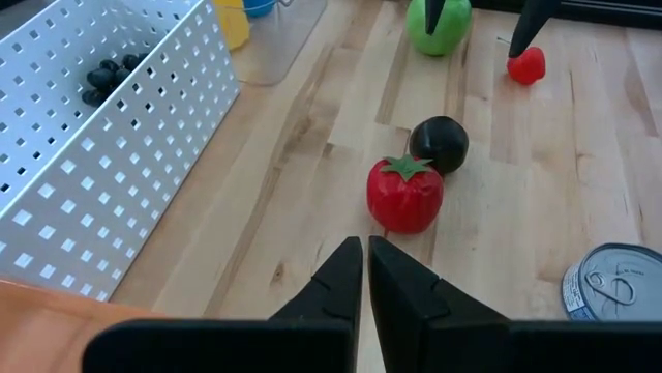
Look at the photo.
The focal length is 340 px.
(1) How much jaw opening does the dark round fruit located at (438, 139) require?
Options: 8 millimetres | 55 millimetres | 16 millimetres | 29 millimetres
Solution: 55 millimetres
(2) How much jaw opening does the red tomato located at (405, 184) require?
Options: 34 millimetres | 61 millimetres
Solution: 61 millimetres
